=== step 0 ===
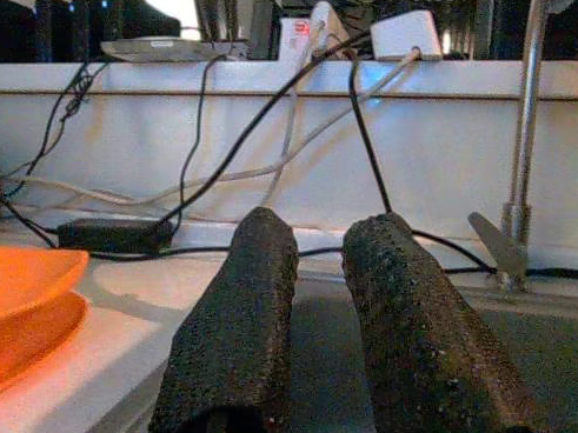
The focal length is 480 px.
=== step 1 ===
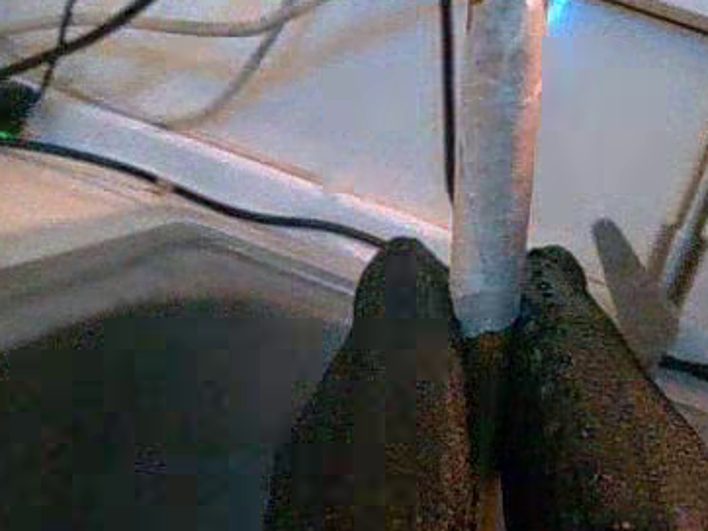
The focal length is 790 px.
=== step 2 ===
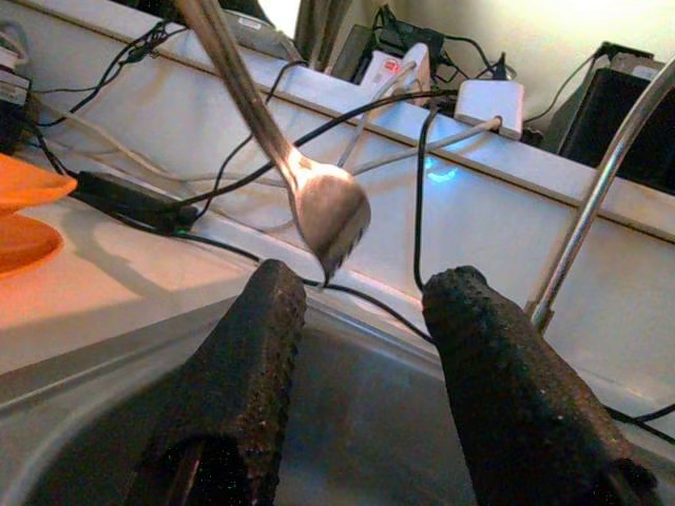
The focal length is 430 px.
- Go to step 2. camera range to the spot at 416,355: 416mm.
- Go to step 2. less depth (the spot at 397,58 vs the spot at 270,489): The spot at 270,489.
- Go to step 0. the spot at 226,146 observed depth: 582mm.
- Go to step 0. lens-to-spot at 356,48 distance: 539mm.
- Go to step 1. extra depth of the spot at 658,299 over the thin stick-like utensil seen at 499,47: 294mm.
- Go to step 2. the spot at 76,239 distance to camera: 366mm.
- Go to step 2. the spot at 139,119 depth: 555mm.
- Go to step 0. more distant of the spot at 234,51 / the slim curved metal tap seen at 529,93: The spot at 234,51.
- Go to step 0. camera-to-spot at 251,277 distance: 76mm.
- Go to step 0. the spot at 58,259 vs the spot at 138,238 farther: The spot at 138,238.
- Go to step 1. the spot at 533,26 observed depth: 78mm.
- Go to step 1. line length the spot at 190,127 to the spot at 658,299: 303mm.
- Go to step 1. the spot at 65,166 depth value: 487mm.
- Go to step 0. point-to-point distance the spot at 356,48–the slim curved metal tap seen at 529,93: 195mm.
